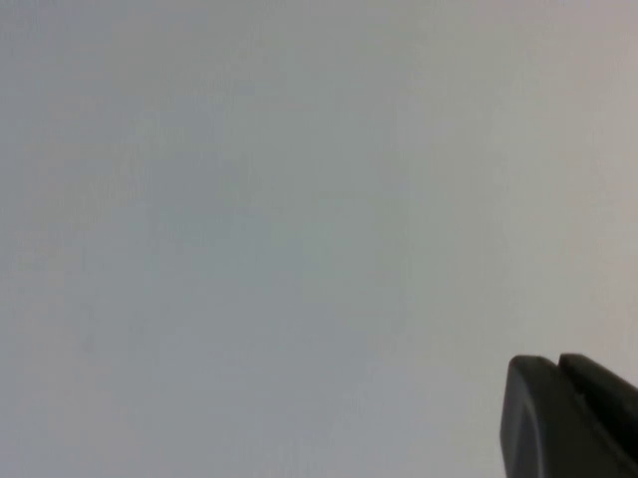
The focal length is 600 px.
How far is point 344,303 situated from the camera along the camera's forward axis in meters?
0.483

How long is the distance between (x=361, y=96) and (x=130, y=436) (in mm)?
331

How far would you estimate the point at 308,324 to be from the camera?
0.484 m

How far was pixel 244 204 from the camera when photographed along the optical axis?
1.589 feet

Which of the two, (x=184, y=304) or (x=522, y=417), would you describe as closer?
(x=522, y=417)

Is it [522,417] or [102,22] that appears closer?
[522,417]

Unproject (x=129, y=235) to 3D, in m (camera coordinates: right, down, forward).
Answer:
(-0.150, -0.010, 0.488)

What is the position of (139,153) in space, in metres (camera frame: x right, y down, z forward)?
(-0.141, -0.075, 0.484)

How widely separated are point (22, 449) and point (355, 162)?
36.0 cm

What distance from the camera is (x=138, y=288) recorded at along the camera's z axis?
48.9 cm

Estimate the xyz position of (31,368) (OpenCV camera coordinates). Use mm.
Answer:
(-231, 99, 495)

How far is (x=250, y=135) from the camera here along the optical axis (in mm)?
482

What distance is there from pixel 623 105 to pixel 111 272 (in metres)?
0.426

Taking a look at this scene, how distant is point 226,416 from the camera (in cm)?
48.6

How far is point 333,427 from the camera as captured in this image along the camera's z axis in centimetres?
48.4

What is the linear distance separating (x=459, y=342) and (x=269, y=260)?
6.47 inches

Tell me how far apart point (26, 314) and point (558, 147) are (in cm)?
44.6

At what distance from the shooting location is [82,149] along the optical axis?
48.3 cm

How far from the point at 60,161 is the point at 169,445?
9.65 inches

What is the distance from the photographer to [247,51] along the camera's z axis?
473mm
